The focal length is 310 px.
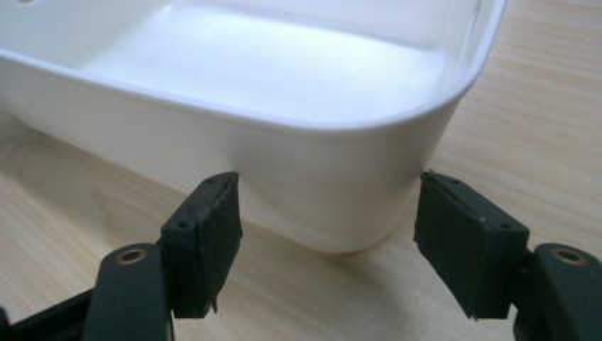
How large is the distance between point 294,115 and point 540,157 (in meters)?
0.140

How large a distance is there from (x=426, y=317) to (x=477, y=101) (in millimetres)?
140

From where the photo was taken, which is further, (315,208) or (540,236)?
(540,236)

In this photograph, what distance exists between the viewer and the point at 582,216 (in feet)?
0.482

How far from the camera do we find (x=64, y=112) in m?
0.153

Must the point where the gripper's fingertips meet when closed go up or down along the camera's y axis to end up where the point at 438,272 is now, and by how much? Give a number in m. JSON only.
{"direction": "down", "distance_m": 0.020}

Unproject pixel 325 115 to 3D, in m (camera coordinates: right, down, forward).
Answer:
(0.016, -0.034, 0.189)

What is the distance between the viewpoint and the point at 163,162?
132 millimetres

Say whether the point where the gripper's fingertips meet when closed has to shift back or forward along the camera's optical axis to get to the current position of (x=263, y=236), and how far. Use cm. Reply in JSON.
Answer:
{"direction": "forward", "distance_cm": 3.9}

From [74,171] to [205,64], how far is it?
0.114 meters

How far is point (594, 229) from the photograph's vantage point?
0.144m

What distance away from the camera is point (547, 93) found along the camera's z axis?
7.77 inches

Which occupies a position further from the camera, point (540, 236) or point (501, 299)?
point (540, 236)

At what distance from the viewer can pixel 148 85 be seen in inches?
8.79

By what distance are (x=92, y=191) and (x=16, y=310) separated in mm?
65

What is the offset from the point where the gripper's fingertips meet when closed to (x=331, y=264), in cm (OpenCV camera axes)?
(0.6, 3.5, 3.2)

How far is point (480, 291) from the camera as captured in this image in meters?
0.071

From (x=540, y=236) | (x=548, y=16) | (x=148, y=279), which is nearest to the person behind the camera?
(x=148, y=279)

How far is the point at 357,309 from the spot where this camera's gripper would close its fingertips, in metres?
0.058

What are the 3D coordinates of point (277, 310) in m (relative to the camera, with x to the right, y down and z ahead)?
(-0.010, 0.062, 0.137)

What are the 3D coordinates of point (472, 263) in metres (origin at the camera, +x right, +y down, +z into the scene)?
(0.041, 0.022, 0.072)

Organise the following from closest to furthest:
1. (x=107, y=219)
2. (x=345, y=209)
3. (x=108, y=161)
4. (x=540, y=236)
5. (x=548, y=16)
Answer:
(x=345, y=209)
(x=540, y=236)
(x=107, y=219)
(x=108, y=161)
(x=548, y=16)

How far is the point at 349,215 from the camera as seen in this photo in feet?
0.324

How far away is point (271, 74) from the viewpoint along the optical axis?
21.7 cm

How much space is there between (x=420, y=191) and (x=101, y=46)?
0.268 meters

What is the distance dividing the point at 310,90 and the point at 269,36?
74 mm

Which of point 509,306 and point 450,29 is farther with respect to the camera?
point 450,29
